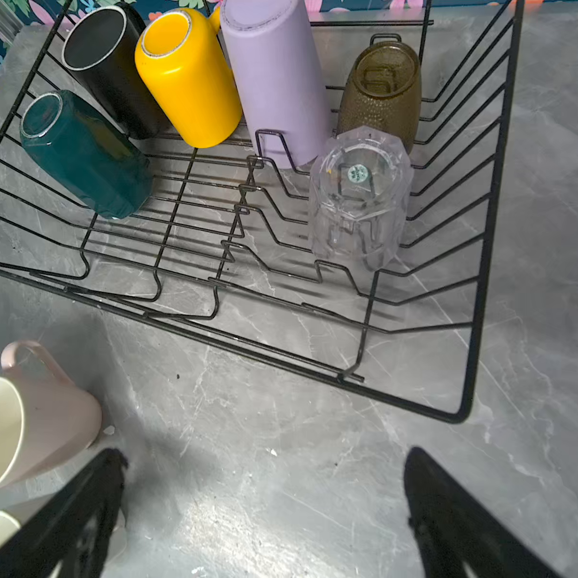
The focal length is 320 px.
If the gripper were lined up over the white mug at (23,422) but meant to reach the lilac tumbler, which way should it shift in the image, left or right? right
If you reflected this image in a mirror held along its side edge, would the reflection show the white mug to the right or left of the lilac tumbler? right
